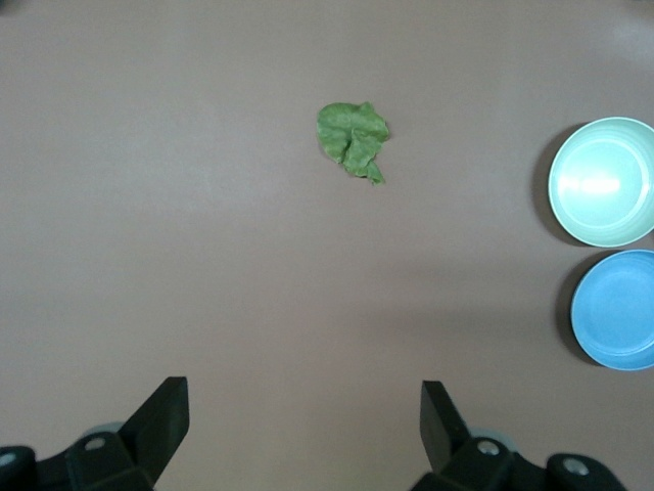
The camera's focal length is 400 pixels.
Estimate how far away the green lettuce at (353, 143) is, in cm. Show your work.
Physical size ~ 10.5 cm
Opposite edges: (353, 104), (353, 174)
Apparent size = 174 - 104 = 70 px
Depth = focal length * physical size / apparent size = 400 * 10.5 / 70 = 60.0 cm
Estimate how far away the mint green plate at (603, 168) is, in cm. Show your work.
Physical size ~ 19.5 cm
Opposite edges: (601, 119), (601, 246)
Apparent size = 246 - 119 = 127 px
Depth = focal length * physical size / apparent size = 400 * 19.5 / 127 = 61.4 cm
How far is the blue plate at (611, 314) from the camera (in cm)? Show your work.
Physical size ~ 18.4 cm
Opposite edges: (612, 255), (612, 367)
Apparent size = 367 - 255 = 112 px
Depth = focal length * physical size / apparent size = 400 * 18.4 / 112 = 65.7 cm
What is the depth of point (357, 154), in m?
0.611
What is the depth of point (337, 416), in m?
0.662
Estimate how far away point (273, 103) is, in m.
0.615
